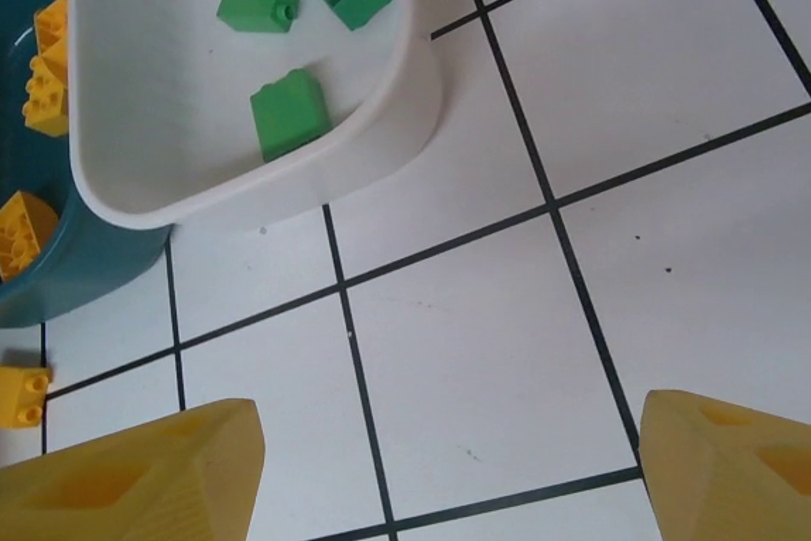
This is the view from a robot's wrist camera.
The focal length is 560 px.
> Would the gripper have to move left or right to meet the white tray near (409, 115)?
left
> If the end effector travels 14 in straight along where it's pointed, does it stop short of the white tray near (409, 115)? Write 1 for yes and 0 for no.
0
